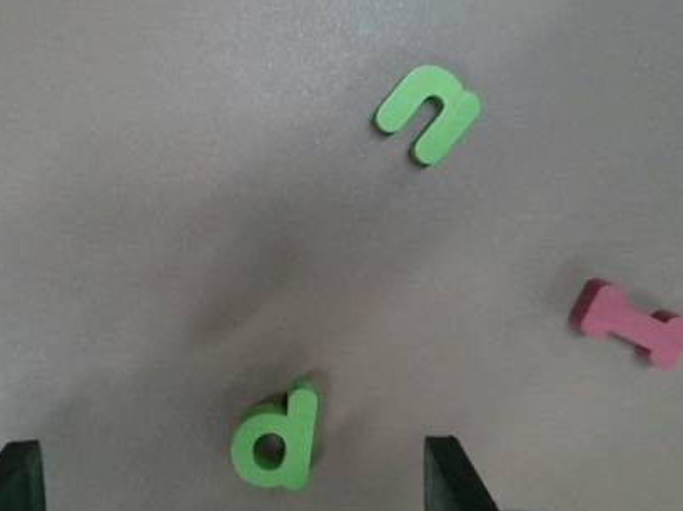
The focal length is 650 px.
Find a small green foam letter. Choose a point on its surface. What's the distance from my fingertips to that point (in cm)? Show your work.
Where the fingertips would meet: at (234, 448), depth ≈ 16.4 cm
Small green foam letter: at (268, 423), depth ≈ 19.6 cm
Ahead = object depth - fingertip depth = 19.6 - 16.4 = 3.2 cm
Right of the fingertips ≈ 0.8 cm
Down from the fingertips ≈ 0.4 cm
Distance = sqrt(ahead^2 + right^2 + down^2) = sqrt(3.2^2 + 0.8^2 + 0.4^2) = 3.3 cm
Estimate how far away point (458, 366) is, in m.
0.201
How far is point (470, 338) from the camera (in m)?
0.200
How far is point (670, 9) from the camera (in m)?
0.188
